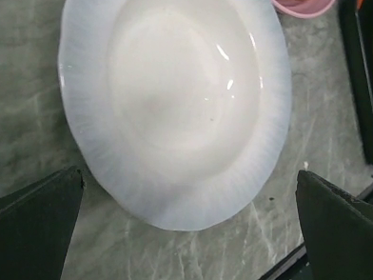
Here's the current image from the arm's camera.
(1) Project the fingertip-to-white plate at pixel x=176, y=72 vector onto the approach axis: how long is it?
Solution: 11.0 centimeters
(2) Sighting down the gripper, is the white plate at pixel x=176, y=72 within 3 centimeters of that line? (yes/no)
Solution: No
